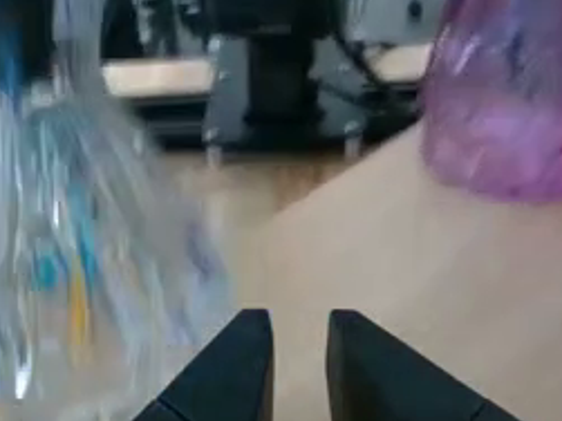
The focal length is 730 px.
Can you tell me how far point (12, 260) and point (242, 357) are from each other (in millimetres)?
58

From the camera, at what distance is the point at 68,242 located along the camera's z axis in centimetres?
12.2

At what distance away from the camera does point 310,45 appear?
0.551m

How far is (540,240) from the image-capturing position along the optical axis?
23.9cm

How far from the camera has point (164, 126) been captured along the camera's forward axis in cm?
59.8

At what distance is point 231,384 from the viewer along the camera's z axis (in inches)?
3.05

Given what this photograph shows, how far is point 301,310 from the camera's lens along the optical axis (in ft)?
0.720

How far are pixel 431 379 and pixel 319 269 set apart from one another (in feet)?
0.503

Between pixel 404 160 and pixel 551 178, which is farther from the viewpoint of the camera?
pixel 404 160

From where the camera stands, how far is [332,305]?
0.220 m

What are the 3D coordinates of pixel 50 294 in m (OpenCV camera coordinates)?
(-0.040, 0.014, 0.123)

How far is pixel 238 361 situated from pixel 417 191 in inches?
7.55

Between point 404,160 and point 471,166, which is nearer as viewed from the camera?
point 471,166

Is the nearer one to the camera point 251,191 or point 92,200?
point 92,200

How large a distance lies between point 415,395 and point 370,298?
0.146m

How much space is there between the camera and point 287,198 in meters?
0.527

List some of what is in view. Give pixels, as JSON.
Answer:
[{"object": "blurred clear vase", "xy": [48, 245]}]

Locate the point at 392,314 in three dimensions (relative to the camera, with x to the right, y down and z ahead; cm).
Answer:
(3.3, 3.1, 21.6)
